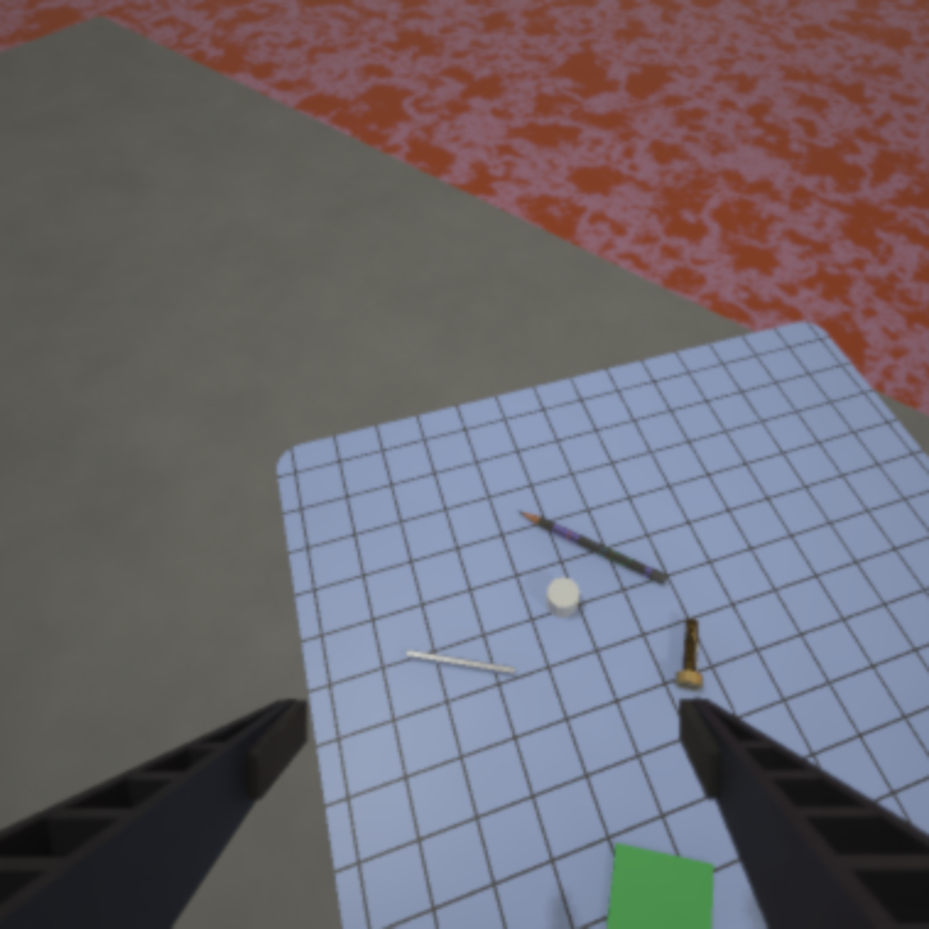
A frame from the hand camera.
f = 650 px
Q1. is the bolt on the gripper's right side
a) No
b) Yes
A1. b) Yes

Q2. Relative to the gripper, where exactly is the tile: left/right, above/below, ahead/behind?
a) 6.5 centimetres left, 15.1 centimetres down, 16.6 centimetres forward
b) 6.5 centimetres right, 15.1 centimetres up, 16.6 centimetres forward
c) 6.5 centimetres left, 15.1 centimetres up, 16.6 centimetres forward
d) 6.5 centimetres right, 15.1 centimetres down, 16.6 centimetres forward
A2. d) 6.5 centimetres right, 15.1 centimetres down, 16.6 centimetres forward

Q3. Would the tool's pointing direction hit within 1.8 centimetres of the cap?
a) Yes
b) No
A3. b) No

